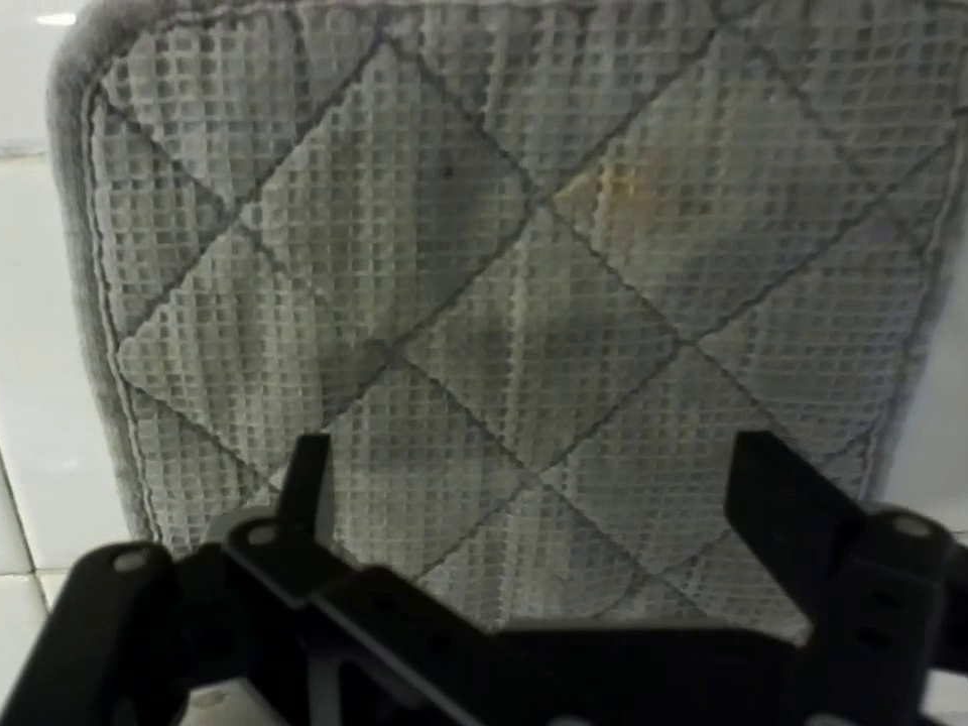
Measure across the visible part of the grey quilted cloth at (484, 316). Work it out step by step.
Physical size ≈ 19.2 cm
Opposite edges: (80, 316), (933, 316)
Size in pixels = 933 - 80 = 853 px
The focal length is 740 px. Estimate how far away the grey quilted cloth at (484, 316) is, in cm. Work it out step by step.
Distance = focal length · physical size / size in pixels = 740 · 19.2 / 853 = 16.7 cm
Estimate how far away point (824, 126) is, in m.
0.148
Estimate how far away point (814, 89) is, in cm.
14.5
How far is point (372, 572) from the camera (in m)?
0.098
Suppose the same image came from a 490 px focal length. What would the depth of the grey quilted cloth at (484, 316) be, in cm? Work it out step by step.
Distance = focal length · physical size / size in pixels = 490 · 19.2 / 853 = 11.0 cm
